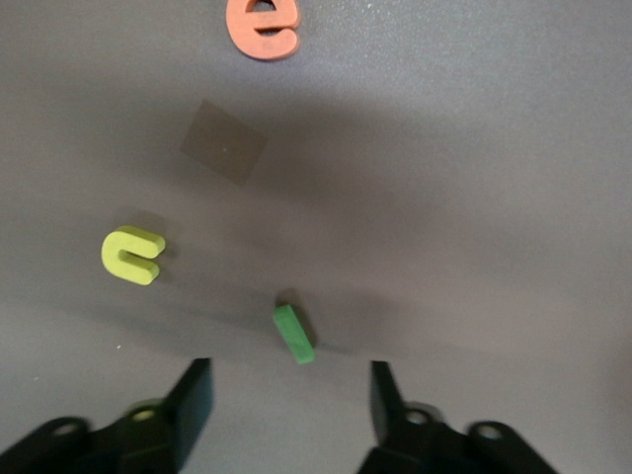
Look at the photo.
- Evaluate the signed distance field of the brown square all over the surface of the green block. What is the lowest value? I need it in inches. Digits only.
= 2.3
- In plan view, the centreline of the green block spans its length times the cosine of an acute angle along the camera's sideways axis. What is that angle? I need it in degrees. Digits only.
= 66
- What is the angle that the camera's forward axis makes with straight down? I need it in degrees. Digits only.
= 21
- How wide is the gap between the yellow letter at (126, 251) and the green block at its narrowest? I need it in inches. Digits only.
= 2.2
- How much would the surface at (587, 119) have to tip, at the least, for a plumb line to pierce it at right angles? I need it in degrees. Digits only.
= 0
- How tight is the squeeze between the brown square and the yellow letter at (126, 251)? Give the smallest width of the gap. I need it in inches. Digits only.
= 1.5
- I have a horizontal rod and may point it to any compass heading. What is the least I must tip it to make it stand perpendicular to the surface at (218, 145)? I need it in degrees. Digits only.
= 90
